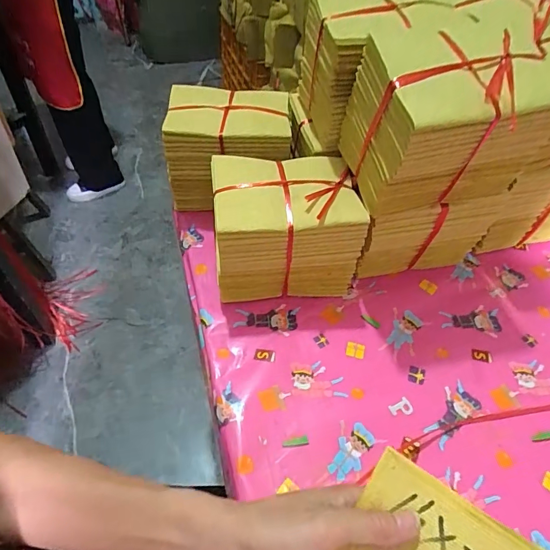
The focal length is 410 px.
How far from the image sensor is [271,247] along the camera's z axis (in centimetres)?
43.7

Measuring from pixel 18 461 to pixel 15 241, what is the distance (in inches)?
50.18

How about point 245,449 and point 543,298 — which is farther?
point 543,298

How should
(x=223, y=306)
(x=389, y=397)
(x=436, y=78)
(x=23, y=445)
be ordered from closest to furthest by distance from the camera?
(x=23, y=445) < (x=436, y=78) < (x=389, y=397) < (x=223, y=306)

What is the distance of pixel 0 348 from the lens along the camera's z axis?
4.198 ft

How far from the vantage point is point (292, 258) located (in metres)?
0.457

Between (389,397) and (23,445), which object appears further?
(389,397)

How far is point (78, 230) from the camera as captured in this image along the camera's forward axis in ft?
5.195

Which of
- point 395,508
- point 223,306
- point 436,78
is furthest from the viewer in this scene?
point 223,306

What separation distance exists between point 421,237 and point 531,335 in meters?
0.189

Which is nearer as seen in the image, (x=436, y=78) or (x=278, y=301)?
(x=436, y=78)

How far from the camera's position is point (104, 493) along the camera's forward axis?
0.271 metres

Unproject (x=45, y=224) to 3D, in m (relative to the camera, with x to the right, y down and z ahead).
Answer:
(-0.884, -0.194, 1.589)

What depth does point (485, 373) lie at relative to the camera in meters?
0.475

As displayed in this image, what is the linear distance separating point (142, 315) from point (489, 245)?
1100mm

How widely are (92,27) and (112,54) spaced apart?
213 mm

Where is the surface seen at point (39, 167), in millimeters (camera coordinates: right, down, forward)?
(-1025, -466, 1794)

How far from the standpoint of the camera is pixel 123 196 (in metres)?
1.703

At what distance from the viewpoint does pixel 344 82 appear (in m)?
0.431

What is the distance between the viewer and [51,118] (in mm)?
1713

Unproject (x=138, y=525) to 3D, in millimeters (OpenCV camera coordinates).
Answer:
(-85, 156, 257)

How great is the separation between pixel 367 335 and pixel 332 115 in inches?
10.26

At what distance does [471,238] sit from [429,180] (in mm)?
162
